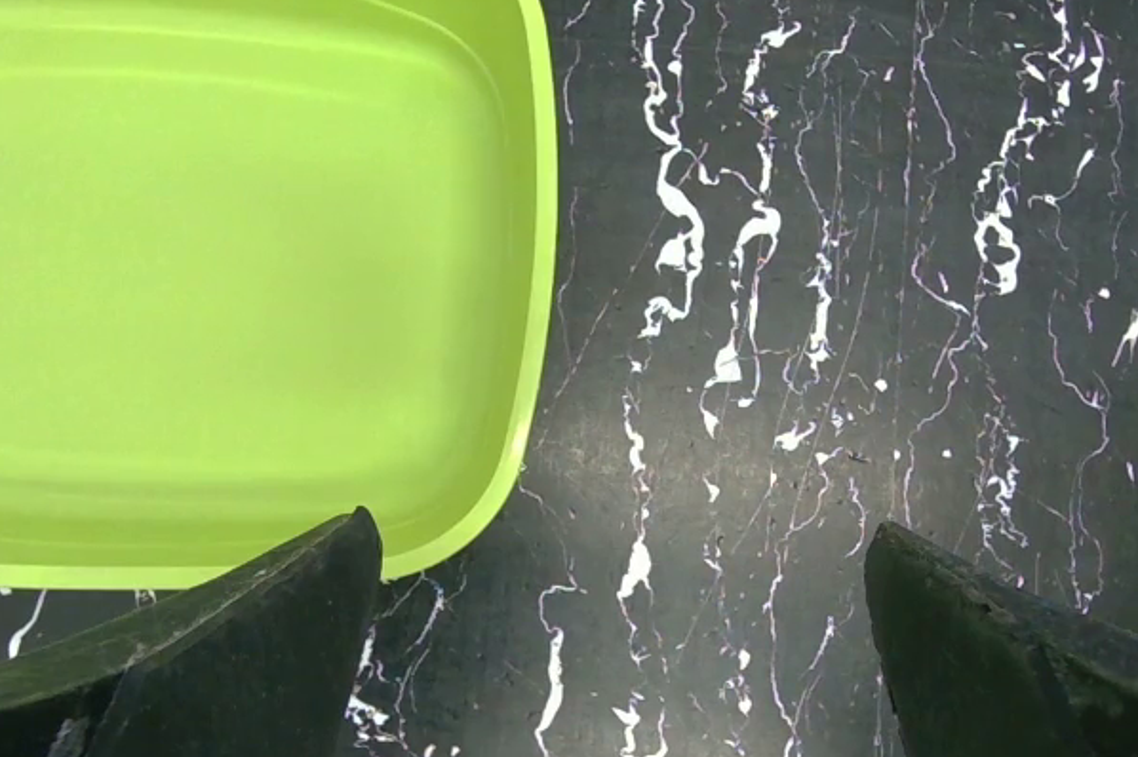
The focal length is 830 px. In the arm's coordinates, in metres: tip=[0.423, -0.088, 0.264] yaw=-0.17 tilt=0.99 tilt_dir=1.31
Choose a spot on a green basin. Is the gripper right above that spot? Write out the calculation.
Green basin: at (181, 253)
Spot straight below the gripper: (558, 525)
Gap right in the picture ≈ -0.178 m
Gap up in the picture ≈ 0.126 m
Picture right, in the arm's axes = (cos(yaw), sin(yaw)) = (cos(-0.17), sin(-0.17)) = (0.986, -0.169)
Picture up, in the arm's axes = (-sin(yaw), cos(yaw)) = (0.169, 0.986)
Move = gap right · picture right + gap up · picture up = -0.178 · (0.986, -0.169) + 0.126 · (0.169, 0.986) = (-0.154, 0.154) m
New position = tip + move = (0.423, -0.088) + (-0.154, 0.154) = (0.269, 0.066) m
Distance to move = √((-0.154)² + 0.154²) = 0.218 m
Lined up (within 0.02 m)? 0.218 ≥ 0.02, so no
